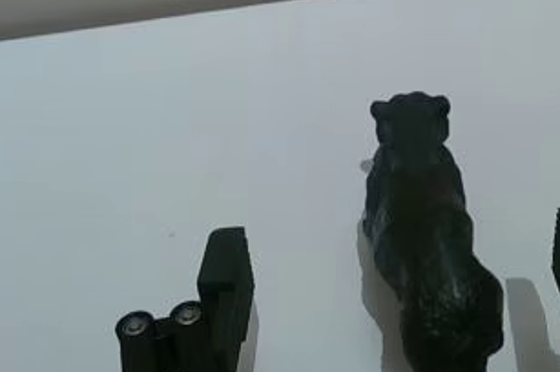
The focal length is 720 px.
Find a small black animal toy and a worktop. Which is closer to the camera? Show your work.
Small black animal toy: at (424, 234), depth ≈ 16.3 cm
Worktop: at (0, 216), depth ≈ 20.9 cm
Depths: 16.3 < 20.9
Answer: small black animal toy
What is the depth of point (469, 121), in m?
0.234
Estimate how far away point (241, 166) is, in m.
0.223
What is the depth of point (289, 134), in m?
0.231
